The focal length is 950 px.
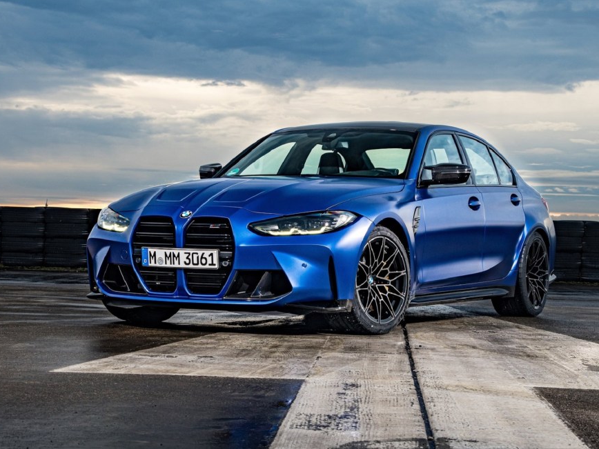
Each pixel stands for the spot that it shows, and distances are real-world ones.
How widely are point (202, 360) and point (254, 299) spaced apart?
105 cm

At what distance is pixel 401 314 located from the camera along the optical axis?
271 inches

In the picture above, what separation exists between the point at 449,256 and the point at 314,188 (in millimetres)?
1554

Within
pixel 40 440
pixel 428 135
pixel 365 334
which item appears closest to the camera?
pixel 40 440

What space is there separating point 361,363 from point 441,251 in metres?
2.42

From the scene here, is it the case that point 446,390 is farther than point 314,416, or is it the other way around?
point 446,390

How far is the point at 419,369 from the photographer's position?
5.13 metres

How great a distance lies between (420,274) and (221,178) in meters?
1.71

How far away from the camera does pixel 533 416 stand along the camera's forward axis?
3938 millimetres

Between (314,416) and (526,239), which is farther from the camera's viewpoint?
(526,239)

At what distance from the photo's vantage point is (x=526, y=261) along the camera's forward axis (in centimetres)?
888

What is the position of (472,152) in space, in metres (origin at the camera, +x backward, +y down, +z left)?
(-8.76, -0.66, -1.60)

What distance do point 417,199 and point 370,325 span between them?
1.17 meters

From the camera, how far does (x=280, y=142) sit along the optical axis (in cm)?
848

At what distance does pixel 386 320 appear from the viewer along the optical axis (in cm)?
677

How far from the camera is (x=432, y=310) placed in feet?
30.8

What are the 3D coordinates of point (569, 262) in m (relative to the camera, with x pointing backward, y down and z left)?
(-16.47, 0.66, -4.70)

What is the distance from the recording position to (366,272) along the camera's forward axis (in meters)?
6.58

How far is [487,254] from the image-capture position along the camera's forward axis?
8.21 m

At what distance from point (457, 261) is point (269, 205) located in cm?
207

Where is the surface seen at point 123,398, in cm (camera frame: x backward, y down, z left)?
(-415, 76, 77)

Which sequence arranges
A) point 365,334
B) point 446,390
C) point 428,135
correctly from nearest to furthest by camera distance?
point 446,390
point 365,334
point 428,135
